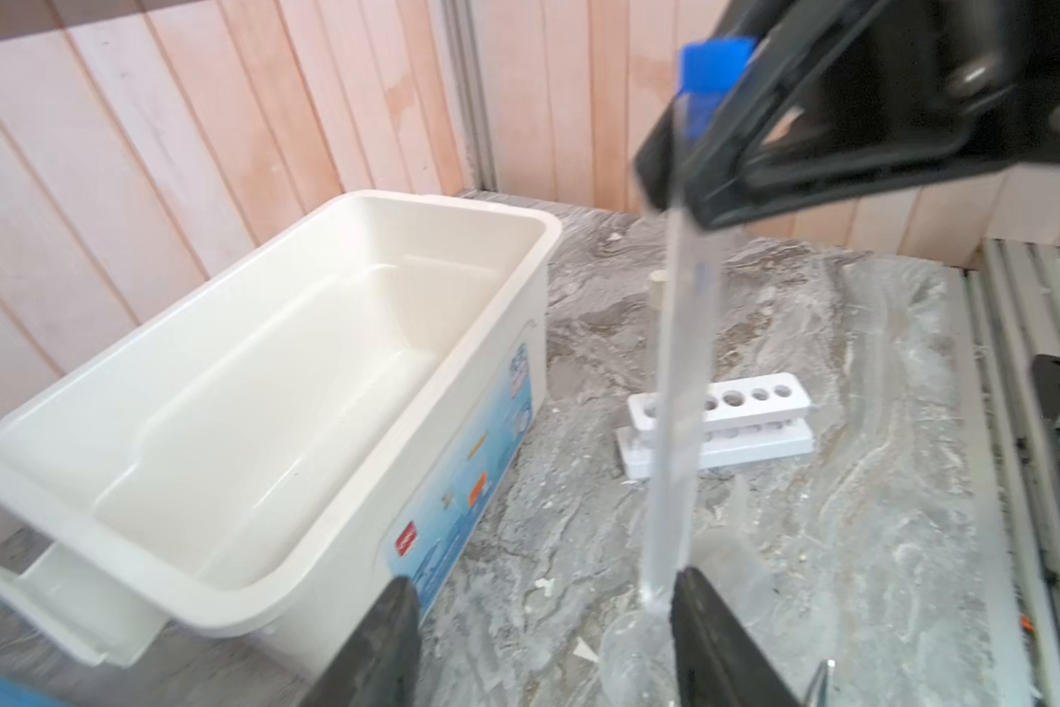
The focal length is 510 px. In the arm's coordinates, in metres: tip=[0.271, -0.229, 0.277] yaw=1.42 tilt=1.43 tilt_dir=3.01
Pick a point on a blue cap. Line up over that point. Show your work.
Blue cap: at (715, 72)
Where the gripper would land: below the image
Gap right in the image ~ 0.050 m
Gap up in the image ~ 0.075 m
Image right, in the arm's axes = (cos(yaw), sin(yaw)) = (cos(1.42), sin(1.42)) = (0.150, 0.989)
Image up, in the arm's axes = (-sin(yaw), cos(yaw)) = (-0.989, 0.150)
Move = gap right * image right + gap up * image up = 0.050 * (0.150, 0.989) + 0.075 * (-0.989, 0.150) = (-0.067, 0.061) m
New position = tip + move = (0.271, -0.229) + (-0.067, 0.061) = (0.204, -0.168) m
Length of the move = sqrt((-0.067)**2 + 0.061**2) = 0.091 m
Already lined up (within 0.02 m)? 0.091 >= 0.02, so no
